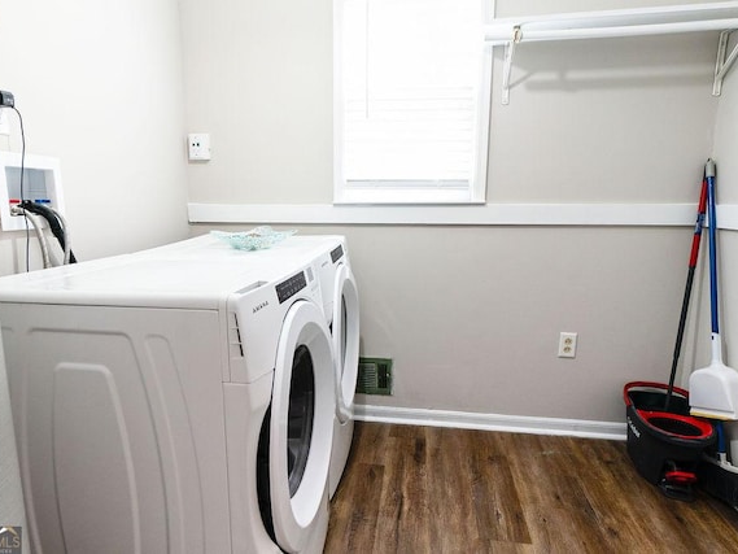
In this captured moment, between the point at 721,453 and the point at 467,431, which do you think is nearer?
the point at 721,453

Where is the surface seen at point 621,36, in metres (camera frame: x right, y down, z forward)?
(0.96, -0.91, 1.64)

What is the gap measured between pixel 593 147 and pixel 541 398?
3.63 feet

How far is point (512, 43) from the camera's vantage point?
1582 millimetres

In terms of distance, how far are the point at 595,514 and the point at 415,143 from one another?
1.55m

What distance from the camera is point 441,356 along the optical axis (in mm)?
1964

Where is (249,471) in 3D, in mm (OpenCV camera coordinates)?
(-217, 352, 756)

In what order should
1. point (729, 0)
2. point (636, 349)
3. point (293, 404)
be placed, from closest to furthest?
point (293, 404)
point (729, 0)
point (636, 349)

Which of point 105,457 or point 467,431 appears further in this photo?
point 467,431

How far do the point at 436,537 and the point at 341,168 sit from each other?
4.76 feet

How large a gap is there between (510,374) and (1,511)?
1804 mm

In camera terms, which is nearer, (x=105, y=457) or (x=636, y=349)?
(x=105, y=457)

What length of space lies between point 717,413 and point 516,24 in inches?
61.0

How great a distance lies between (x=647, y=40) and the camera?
1.66m

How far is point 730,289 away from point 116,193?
2253mm

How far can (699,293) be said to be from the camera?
1767mm

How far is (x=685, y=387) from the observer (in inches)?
73.0

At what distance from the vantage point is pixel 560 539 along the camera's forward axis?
1340 mm

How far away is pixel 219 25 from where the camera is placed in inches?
71.6

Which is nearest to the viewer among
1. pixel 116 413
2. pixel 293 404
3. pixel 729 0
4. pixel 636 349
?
pixel 116 413

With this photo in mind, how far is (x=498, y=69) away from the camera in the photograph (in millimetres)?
1731

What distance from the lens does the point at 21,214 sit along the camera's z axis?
1.09 m

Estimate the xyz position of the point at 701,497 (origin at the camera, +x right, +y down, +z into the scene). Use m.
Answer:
(1.18, 0.78, 1.55)
